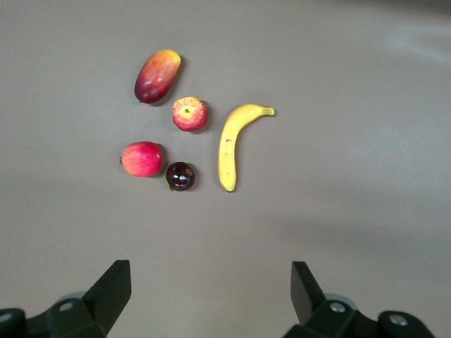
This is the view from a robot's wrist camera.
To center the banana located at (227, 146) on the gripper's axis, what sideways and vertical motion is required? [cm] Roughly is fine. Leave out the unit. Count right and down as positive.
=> 1, -8
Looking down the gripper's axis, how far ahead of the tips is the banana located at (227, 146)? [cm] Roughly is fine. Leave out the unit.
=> 39
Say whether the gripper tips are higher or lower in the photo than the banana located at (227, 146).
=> lower
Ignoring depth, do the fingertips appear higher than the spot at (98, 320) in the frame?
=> yes
